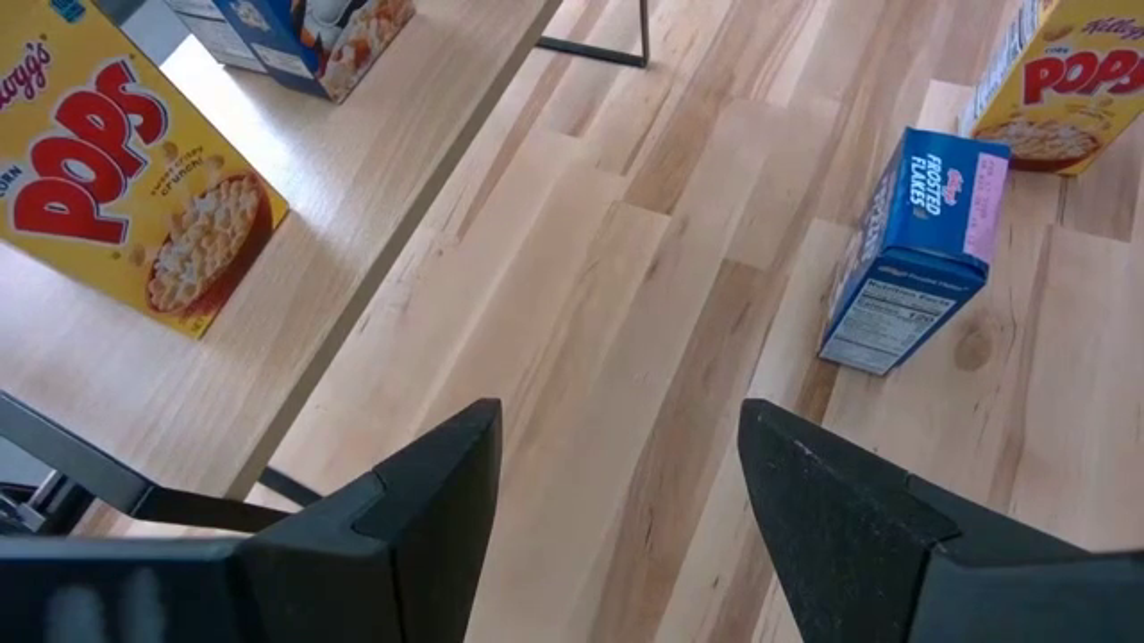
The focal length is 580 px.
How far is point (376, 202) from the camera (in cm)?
25.6
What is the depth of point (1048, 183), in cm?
37.1
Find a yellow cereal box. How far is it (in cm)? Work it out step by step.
Position in the image: (140, 206)
Edges: (41, 259), (166, 78)
Apparent span = sqrt((166 - 41)^2 + (259 - 78)^2) = 220 px
Actual span ≈ 7.1 cm
Depth = focal length * actual span / apparent span = 580 * 7.1 / 220 = 18.7 cm
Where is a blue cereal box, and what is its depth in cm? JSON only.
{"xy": [919, 250], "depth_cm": 23.3}
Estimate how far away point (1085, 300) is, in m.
0.34
